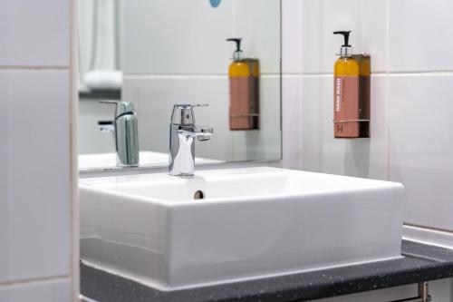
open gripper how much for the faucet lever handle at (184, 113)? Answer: Approximately 4.5 cm.
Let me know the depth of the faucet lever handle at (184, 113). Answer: The camera is 249.6 cm from the faucet lever handle at (184, 113).
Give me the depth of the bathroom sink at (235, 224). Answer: Approximately 218.0 cm.
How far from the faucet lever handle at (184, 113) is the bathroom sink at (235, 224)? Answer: My estimate is 38.9 cm.
